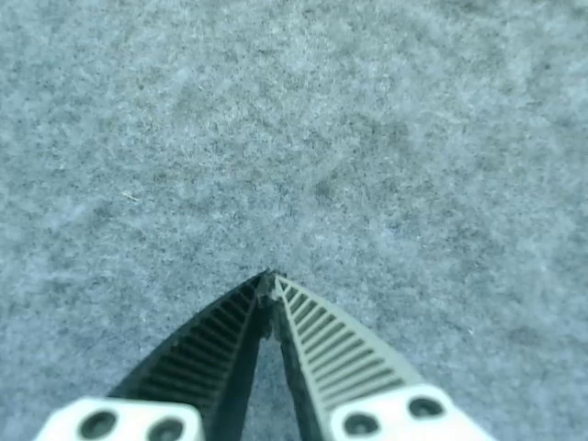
The photo places the spot at (510, 424) at a depth of 13.1cm.
Seen from the camera, the spot at (508, 384) lies at a depth of 13.2cm.
From the lens, the spot at (401, 279) is about 13.7cm away.
Measured in 3D, the distance from the spot at (510, 424) to the spot at (152, 95) is 16.3cm.
Relative to the camera, the spot at (152, 95) sits at a depth of 14.8cm.
Going straight from the spot at (220, 314) to the spot at (446, 131) covers 9.5cm.
Relative to the camera, the spot at (446, 131) sits at a depth of 14.1cm.
